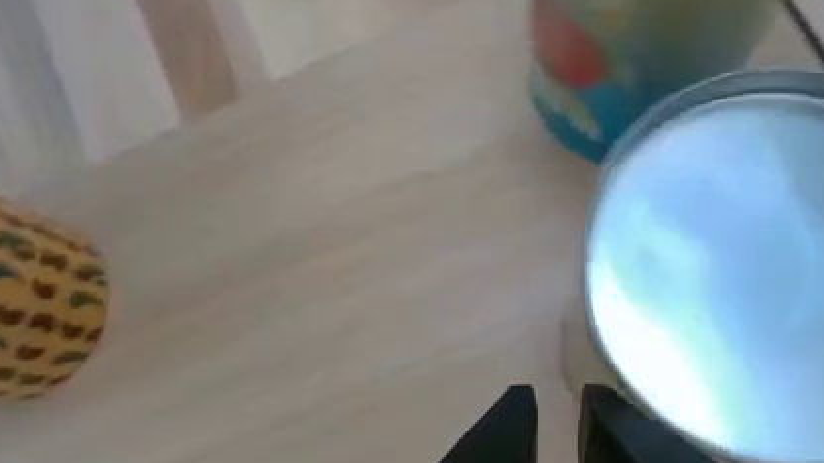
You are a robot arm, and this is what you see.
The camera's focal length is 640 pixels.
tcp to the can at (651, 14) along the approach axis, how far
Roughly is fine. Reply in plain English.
Around 5 cm forward.

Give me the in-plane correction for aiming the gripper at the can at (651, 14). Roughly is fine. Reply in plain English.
Move 2 cm to the right and 7 cm up to align with the can at (651, 14).

